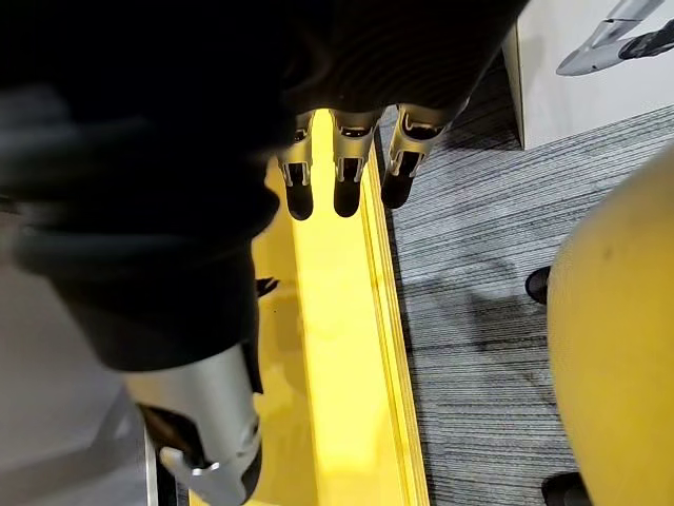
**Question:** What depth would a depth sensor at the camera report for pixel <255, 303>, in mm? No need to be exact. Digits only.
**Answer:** 73

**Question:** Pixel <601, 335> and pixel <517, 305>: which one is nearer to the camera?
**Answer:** pixel <601, 335>

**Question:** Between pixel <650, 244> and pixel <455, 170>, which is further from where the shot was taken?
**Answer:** pixel <455, 170>

